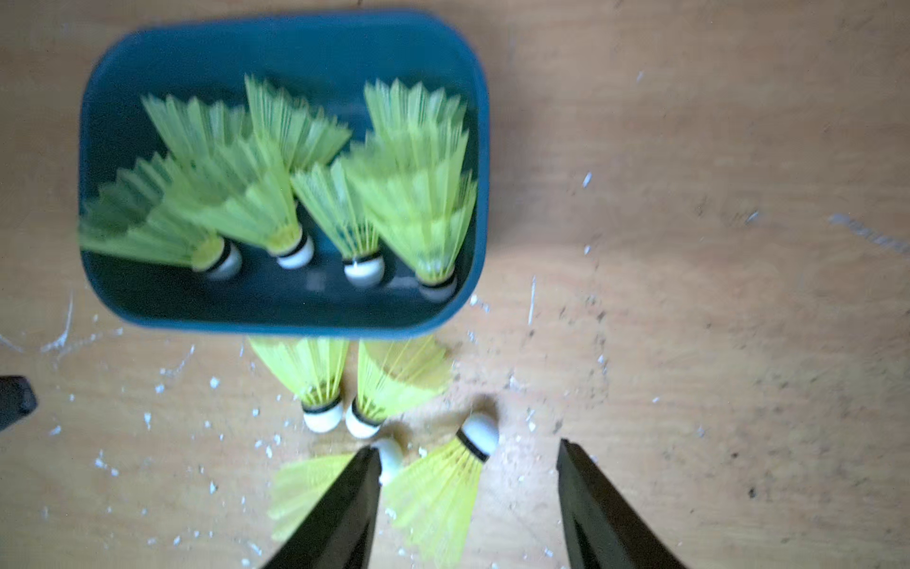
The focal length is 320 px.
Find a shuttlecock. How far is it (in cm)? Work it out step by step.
Position in the image: (403, 370)
Endpoints: (357, 390), (449, 382)
Apparent size = √((449 - 357)² + (390 - 382)²) = 92 px
True size ≈ 5.9 cm
Distance = focal length · true size / apparent size = 320 · 5.9 / 92 = 20.5 cm
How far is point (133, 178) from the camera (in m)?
0.197
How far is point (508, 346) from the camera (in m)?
0.227
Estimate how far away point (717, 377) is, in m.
0.212
